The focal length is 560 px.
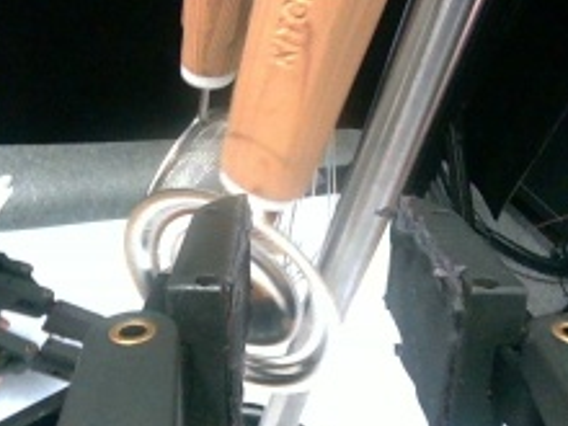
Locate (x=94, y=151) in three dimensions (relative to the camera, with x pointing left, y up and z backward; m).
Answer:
(0.486, 0.158, -1.421)

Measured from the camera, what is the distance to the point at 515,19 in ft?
4.378

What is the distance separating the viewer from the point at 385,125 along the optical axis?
153 mm

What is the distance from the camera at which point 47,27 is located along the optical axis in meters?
1.148

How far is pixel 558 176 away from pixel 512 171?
0.233 meters

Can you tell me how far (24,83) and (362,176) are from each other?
1.233 metres

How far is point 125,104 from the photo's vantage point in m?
1.357

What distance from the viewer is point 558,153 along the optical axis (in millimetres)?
1551

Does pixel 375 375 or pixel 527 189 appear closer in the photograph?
pixel 375 375

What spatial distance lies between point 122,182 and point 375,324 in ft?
3.319

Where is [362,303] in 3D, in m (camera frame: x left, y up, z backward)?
(-0.068, -0.078, -0.488)

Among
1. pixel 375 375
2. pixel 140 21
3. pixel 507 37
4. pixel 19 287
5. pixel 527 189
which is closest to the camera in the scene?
pixel 19 287

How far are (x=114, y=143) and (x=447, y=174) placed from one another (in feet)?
2.940

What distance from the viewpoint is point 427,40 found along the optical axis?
5.36 inches

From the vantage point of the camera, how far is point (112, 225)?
19.48 inches

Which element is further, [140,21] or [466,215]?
[466,215]

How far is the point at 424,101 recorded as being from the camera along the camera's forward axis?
0.477ft

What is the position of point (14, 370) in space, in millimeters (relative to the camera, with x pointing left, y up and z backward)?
(149, -87, -302)

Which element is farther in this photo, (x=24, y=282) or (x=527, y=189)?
(x=527, y=189)

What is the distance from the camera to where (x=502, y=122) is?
1.424m

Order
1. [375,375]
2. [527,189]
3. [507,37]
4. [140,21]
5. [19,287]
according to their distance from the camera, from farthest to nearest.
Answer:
[527,189] → [507,37] → [140,21] → [375,375] → [19,287]

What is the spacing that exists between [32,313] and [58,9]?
3.199ft

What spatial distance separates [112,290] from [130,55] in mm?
956
